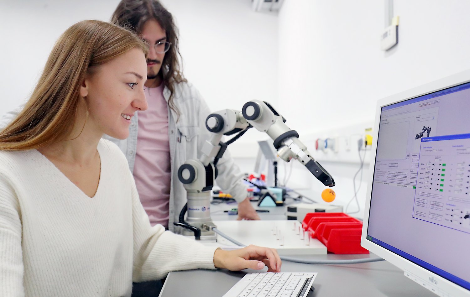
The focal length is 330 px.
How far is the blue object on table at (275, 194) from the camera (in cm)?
189.6
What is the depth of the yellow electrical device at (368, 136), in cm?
135.4
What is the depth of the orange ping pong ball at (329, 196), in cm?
110.3
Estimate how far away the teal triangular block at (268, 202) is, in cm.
181.4
